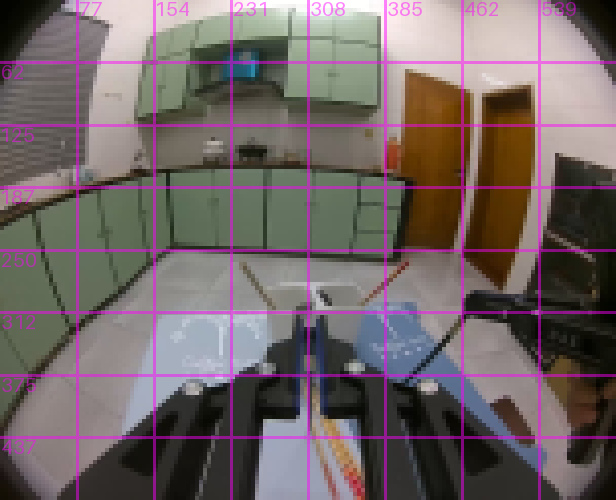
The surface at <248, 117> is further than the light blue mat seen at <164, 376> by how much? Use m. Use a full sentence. Behind the light blue mat seen at <164, 376>, at a greater camera distance, sits the surface at <248, 117>, by 1.73 m.
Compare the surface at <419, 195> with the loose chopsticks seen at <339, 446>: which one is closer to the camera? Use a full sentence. For the surface at <419, 195> versus the loose chopsticks seen at <339, 446>, closer to the camera is the loose chopsticks seen at <339, 446>.
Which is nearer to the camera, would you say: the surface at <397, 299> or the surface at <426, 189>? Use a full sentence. For the surface at <397, 299> versus the surface at <426, 189>, closer to the camera is the surface at <397, 299>.
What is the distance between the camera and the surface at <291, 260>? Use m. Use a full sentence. The estimated depth of the surface at <291, 260> from the camera is 2.02 m.
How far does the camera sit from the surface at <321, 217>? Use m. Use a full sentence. Judging by eye, the surface at <321, 217> is 1.91 m from the camera.
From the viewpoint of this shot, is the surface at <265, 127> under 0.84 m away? no
